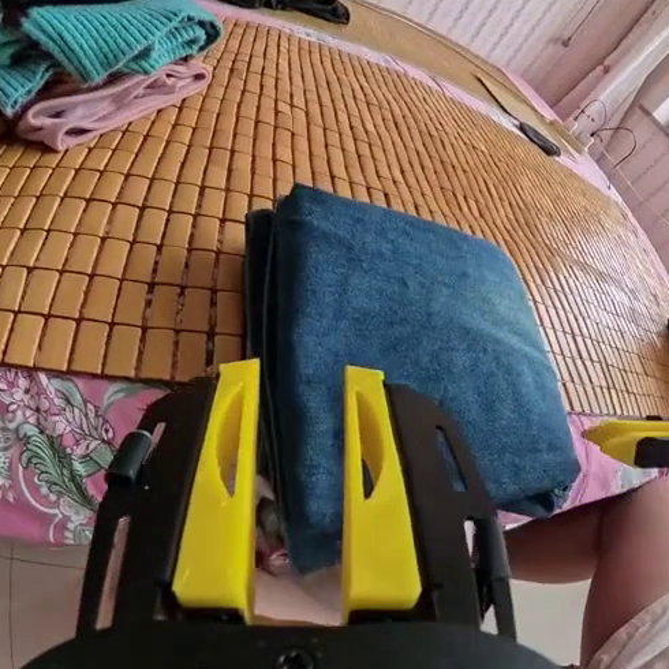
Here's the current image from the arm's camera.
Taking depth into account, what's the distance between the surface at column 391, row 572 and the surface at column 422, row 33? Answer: approximately 1899 mm
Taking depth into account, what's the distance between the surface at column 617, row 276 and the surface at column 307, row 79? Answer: approximately 775 mm
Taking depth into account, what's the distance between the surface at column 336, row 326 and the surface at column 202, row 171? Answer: approximately 239 mm
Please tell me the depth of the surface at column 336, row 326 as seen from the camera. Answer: approximately 261 mm
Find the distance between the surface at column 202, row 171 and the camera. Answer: approximately 367 mm
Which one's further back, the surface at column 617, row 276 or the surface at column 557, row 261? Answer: the surface at column 617, row 276
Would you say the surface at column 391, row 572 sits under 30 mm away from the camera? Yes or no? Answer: no
